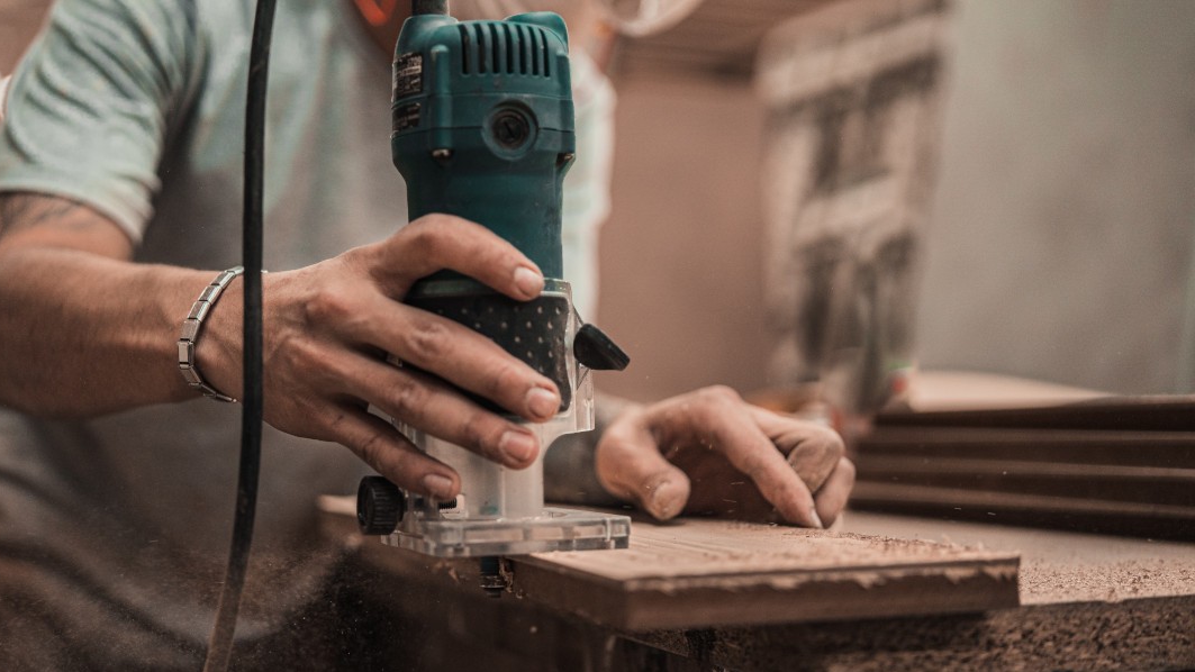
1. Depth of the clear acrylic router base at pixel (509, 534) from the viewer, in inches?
22.0 in
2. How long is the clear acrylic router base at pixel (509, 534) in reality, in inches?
3.8 in
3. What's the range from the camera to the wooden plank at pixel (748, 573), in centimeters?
50.3 cm
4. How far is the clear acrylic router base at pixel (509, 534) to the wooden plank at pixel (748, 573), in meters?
0.099 m
